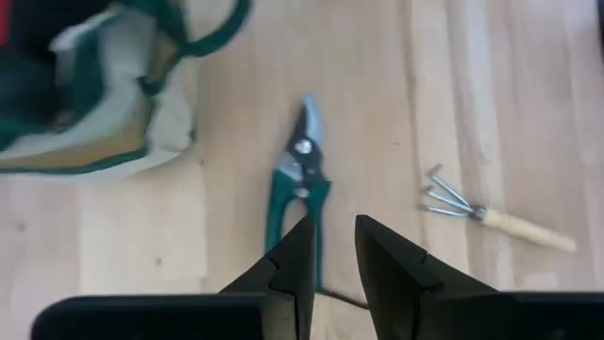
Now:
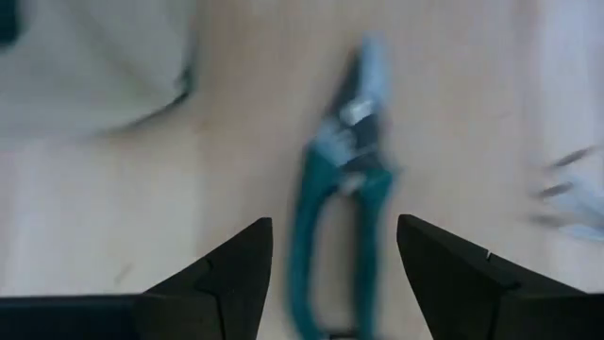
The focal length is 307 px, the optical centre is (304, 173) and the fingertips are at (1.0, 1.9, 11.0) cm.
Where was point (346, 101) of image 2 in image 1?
[298, 141]
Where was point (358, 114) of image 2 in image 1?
[307, 148]
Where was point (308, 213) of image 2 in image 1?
[277, 213]
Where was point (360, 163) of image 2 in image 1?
[308, 179]
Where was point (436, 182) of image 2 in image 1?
[356, 187]
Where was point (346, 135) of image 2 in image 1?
[299, 162]
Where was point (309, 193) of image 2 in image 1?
[276, 199]
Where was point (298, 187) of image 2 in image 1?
[270, 196]
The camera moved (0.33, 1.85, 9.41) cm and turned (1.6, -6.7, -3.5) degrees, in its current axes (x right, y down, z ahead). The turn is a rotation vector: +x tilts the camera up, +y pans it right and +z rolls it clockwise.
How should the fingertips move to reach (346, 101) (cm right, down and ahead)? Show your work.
In image 1: (298, 141)
Lens distortion: small
Without the rotation = (298, 141) rotated by (-1.6, 6.7, 3.5) degrees = (336, 150)
Parallax in y = 150 - 101 = 49 px
Pixels from centre = 150 - 173 = -23 px
Depth = (focal length × move down - pixels from centre × move ahead) / parallax = (307 × 1.85 - (-23) × 9.41) / 49 = (567.95 - (-216.43)) / 49 = 784.38 / 49 = 16.0 cm
Right of the camera = (x - centre x) × depth / focal length = (346 - 304) × 16.0 / 307 = 2.2 cm
Down from the camera = (y - centre y) × depth / focal length = (101 - 173) × 16.0 / 307 = -3.8 cm
From the fingertips = (right, down, depth) - fingertips = (2.2, -3.8, 16.0) - (1.0, 1.9, 11.0) = (1.2, -5.7, 5.0) cm
Between the fingers? no
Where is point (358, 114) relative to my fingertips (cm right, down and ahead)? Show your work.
In image 1: (307, 148)
Lens distortion: small
Without the rotation = (307, 148) rotated by (-1.6, 6.7, 3.5) degrees = (344, 158)
Parallax in y = 158 - 114 = 44 px
Pixels from centre = 158 - 173 = -15 px
Depth = (focal length × move down - pixels from centre × move ahead) / parallax = (307 × 1.85 - (-15) × 9.41) / 44 = (567.95 - (-141.15)) / 44 = 709.1 / 44 = 16.1 cm
Right of the camera = (x - centre x) × depth / focal length = (358 - 304) × 16.1 / 307 = 2.8 cm
Down from the camera = (y - centre y) × depth / focal length = (114 - 173) × 16.1 / 307 = -3.1 cm
From the fingertips = (right, down, depth) - fingertips = (2.8, -3.1, 16.1) - (1.0, 1.9, 11.0) = (1.8, -5.0, 5.1) cm
Between the fingers? no
